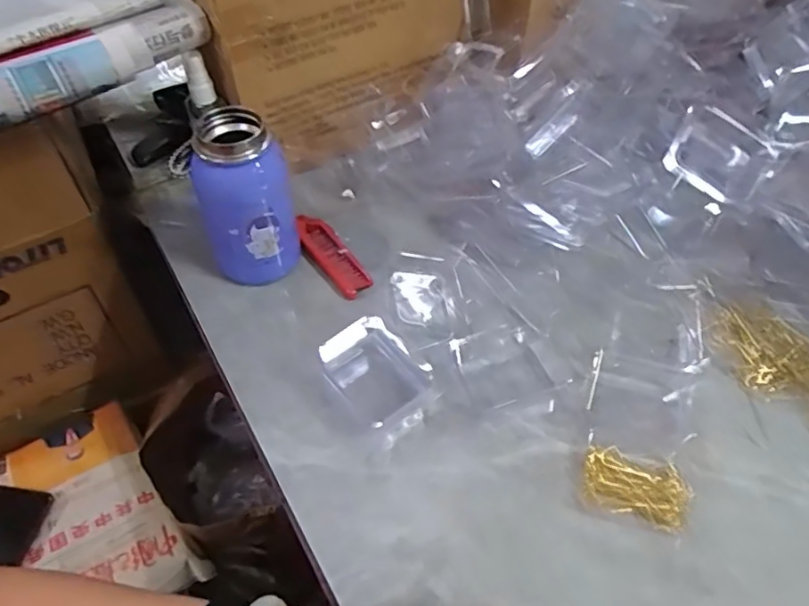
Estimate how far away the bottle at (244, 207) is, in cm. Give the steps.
Edges: (219, 108), (271, 283)
Actual size ≈ 15.1 cm
Size in pixels = sqrt((271 - 219)^2 + (283 - 108)^2) = 183 px
Focal length ≈ 590 px
Depth = focal length * actual size / size in pixels = 590 * 15.1 / 183 = 48.7 cm
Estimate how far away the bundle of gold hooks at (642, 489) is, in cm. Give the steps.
Edges: (581, 466), (690, 501)
Actual size ≈ 7.8 cm
Size in pixels = sqrt((690 - 581)^2 + (501 - 466)^2) = 114 px
Depth = focal length * actual size / size in pixels = 590 * 7.8 / 114 = 40.4 cm
